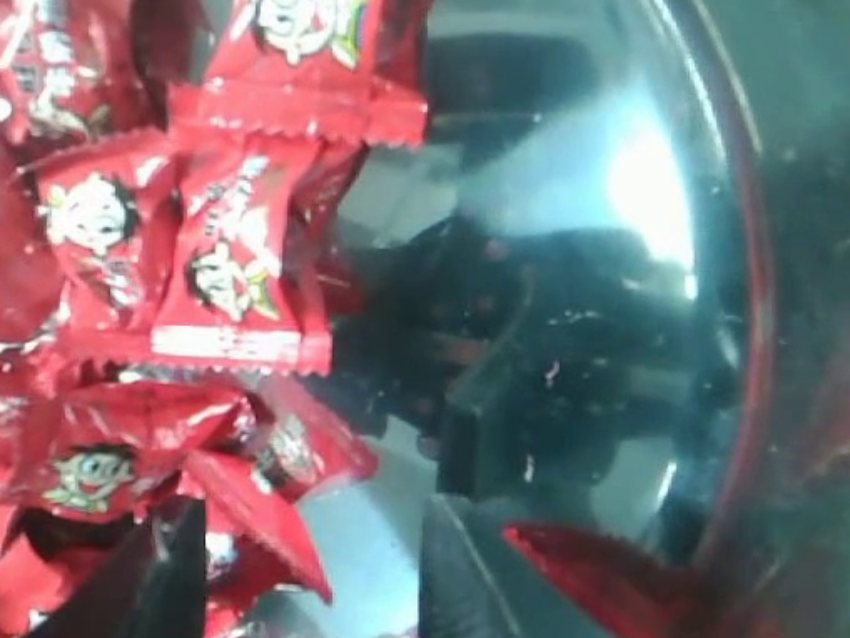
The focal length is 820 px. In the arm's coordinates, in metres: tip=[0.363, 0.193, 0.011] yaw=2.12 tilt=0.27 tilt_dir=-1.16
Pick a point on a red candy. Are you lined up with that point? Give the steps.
Red candy: pixel (258, 530)
Spot straight below the gripper: (348, 489)
Error right in the picture: about -0.012 m
Error up in the picture: about -0.002 m
Picture right, in the arm's axes = (cos(yaw), sin(yaw)) = (cos(2.12), sin(2.12)) = (-0.522, 0.853)
Picture up, in the arm's axes = (-sin(yaw), cos(yaw)) = (-0.853, -0.522)
Move = error right * picture right + error up * picture up = -0.012 * (-0.522, 0.853) + (-0.002) * (-0.853, -0.522) = (0.008, -0.009) m
Goal = tip + move = (0.363, 0.193) + (0.008, -0.009) = (0.371, 0.184) m
Distance to move = sqrt(0.008^2 + (-0.009)^2) = 0.012 m
Lined up (within 0.02 m)? 0.012 < 0.02, so yes
